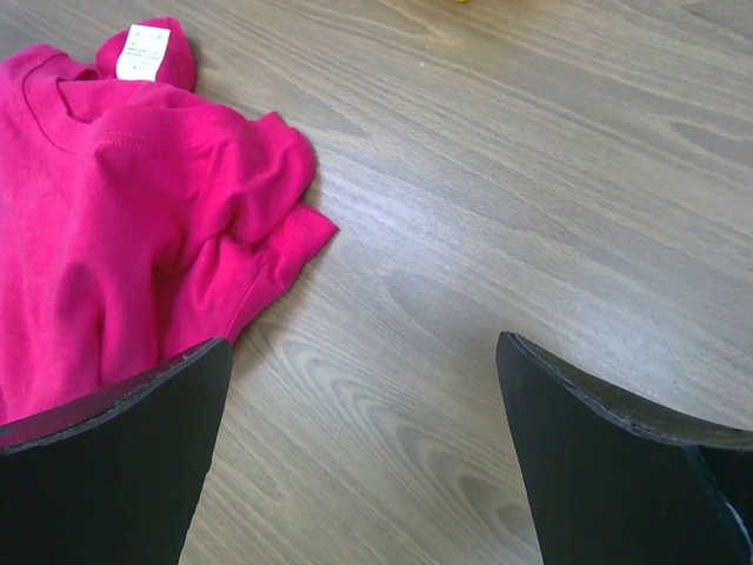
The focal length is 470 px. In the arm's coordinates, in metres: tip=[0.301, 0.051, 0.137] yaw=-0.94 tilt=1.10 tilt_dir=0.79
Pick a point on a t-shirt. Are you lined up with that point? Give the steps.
T-shirt: at (155, 220)
Spot straight below the gripper: (434, 360)
Gap right in the picture ~ -0.142 m
Gap up in the picture ~ 0.079 m
Picture right, in the arm's axes = (cos(yaw), sin(yaw)) = (cos(-0.94), sin(-0.94)) = (0.590, -0.808)
Picture up, in the arm's axes = (-sin(yaw), cos(yaw)) = (0.808, 0.590)
Move = gap right * picture right + gap up * picture up = -0.142 * (0.590, -0.808) + 0.079 * (0.808, 0.590) = (-0.020, 0.161) m
New position = tip + move = (0.301, 0.051) + (-0.020, 0.161) = (0.281, 0.212) m
Length of the move = sqrt((-0.020)**2 + 0.161**2) = 0.162 m
Lined up (within 0.02 m)? 0.162 >= 0.02, so no
